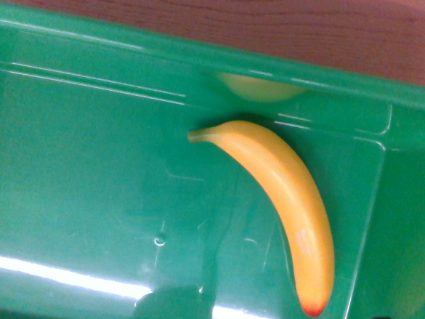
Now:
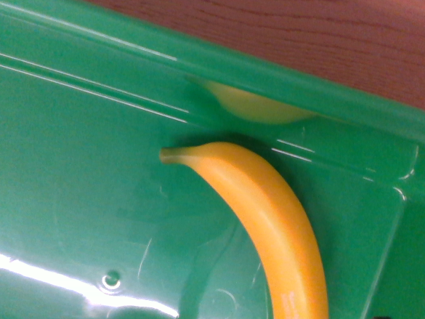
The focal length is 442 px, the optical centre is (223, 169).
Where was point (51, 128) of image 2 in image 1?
[99, 125]
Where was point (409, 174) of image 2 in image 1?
[386, 129]
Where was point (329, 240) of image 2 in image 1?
[328, 189]
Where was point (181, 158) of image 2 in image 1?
[206, 136]
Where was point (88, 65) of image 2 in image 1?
[122, 72]
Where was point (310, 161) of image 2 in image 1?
[307, 128]
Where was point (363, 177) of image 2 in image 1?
[350, 136]
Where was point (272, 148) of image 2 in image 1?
[275, 121]
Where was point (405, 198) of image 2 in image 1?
[384, 149]
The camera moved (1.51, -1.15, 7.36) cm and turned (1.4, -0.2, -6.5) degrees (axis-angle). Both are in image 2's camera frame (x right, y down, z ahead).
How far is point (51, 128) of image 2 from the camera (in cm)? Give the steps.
Match in image 1: (99, 125)
Lens distortion: small
Without the rotation = (99, 125) rotated by (-1.4, 0.2, 6.5) degrees = (106, 122)
Disparity in x = 106 - 51 = 55 px
Pixels from centre = 106 - 223 = -117 px
Depth = (focal length × move right - pixels from centre × move ahead) / disparity = (442 × 1.51 - (-117) × 7.36) / 55 = (667.42 - (-861.12)) / 55 = 1528.54 / 55 = 27.8 cm
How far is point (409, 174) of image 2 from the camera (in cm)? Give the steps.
Match in image 1: (386, 129)
Lens distortion: small
Without the rotation = (386, 129) rotated by (-1.4, 0.2, 6.5) degrees = (390, 159)
Disparity in x = 390 - 409 = -19 px
Pixels from centre = 390 - 223 = 167 px
Depth = (focal length × move right - pixels from centre × move ahead) / disparity = (442 × 1.51 - 167 × 7.36) / (-19) = (667.42 - 1229.12) / (-19) = -561.7 / (-19) = 29.6 cm
